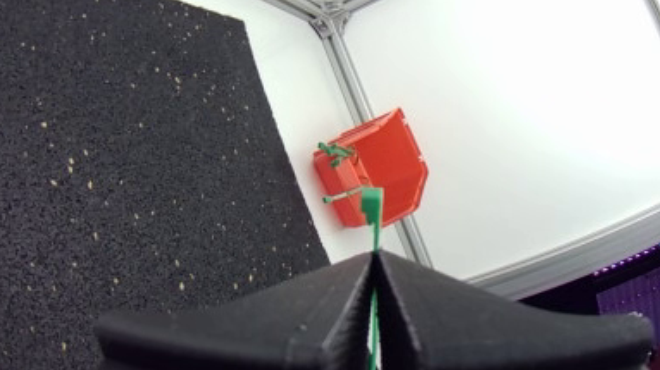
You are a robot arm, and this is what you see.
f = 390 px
From point (481, 224) to the red box at (376, 171) it is 0.275 metres.
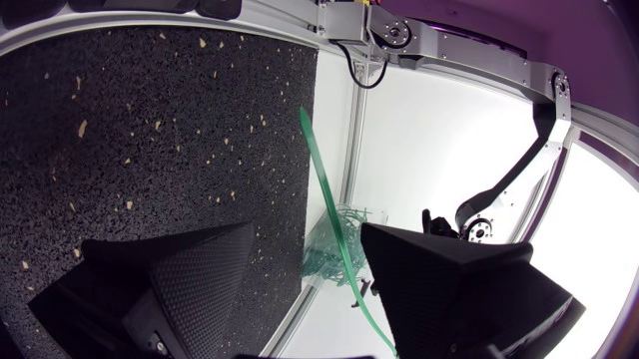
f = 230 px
From point (173, 34) to point (279, 283) it is 0.432 metres.
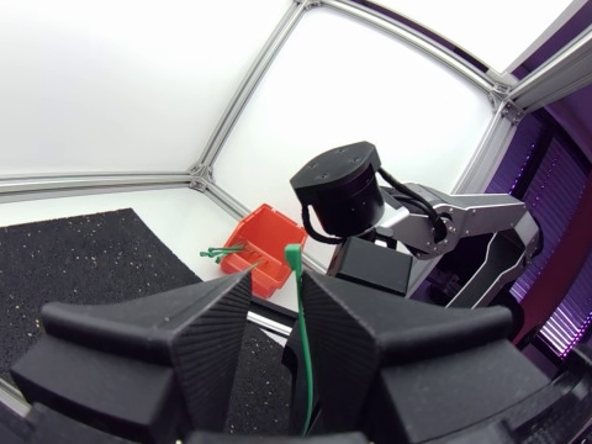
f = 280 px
From the red box at (262, 241) to point (193, 181) it is 0.322 metres.
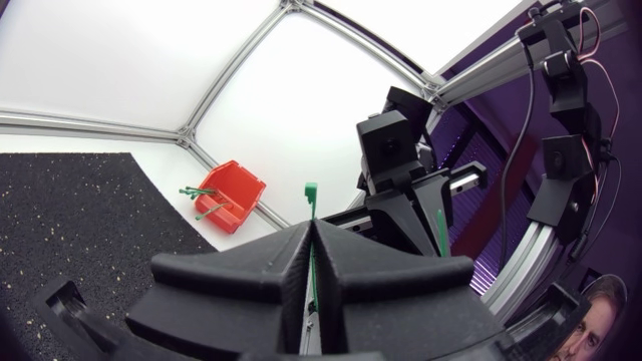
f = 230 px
From point (350, 196) to the red box at (241, 201) it is 0.390 metres.
